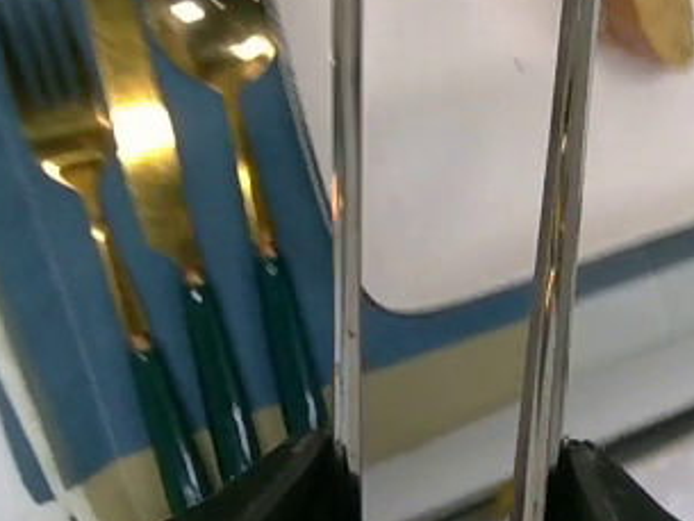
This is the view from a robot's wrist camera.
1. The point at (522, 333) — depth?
34.0 cm
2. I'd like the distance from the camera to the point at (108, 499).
30.3 cm
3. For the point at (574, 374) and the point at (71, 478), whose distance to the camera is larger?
the point at (574, 374)
